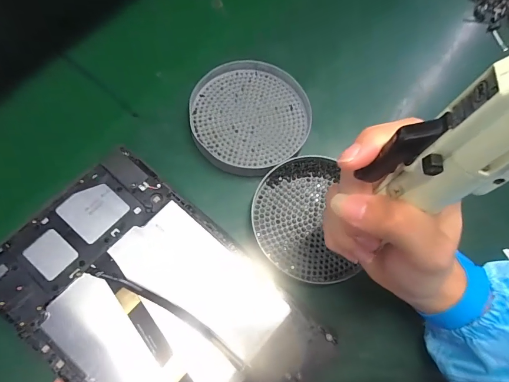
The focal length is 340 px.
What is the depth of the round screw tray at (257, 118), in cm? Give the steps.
Endpoints: (188, 117), (312, 117)
True size ≈ 11.9 cm
Apparent size = 312 - 188 = 124 px
Depth = focal length · true size / apparent size = 340 · 11.9 / 124 = 32.6 cm
